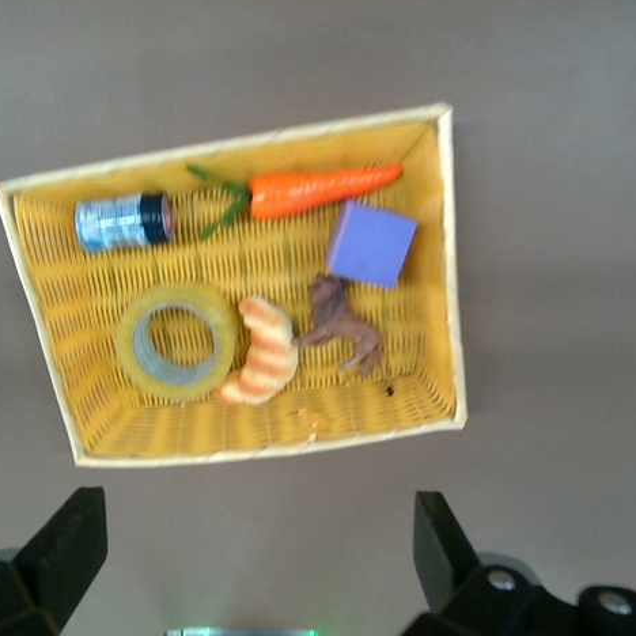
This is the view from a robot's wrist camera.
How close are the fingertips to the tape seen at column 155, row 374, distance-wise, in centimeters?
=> 36.7cm, roughly.
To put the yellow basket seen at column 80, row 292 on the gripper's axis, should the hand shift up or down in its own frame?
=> The gripper should go up.
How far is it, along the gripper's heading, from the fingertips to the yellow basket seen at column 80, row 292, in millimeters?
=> About 370mm.
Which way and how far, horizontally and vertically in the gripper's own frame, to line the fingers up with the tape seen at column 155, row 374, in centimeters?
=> Shift 12.5cm left and 4.0cm down.
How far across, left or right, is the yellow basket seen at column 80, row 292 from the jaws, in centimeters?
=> Roughly 20.5cm left.
